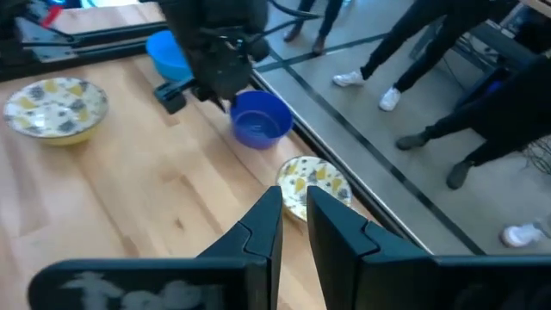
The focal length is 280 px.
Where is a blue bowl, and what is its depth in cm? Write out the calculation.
Position in the image: (261, 115)
Opposite edges: (232, 120), (292, 120)
Span in the image = 292 - 232 = 60 px
Actual span ≈ 11.6 cm
Depth = focal length × actual span / span in the image = 280 × 11.6 / 60 = 54.1 cm
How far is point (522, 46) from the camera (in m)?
1.758
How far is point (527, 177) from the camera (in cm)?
210.8
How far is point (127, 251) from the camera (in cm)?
35.9
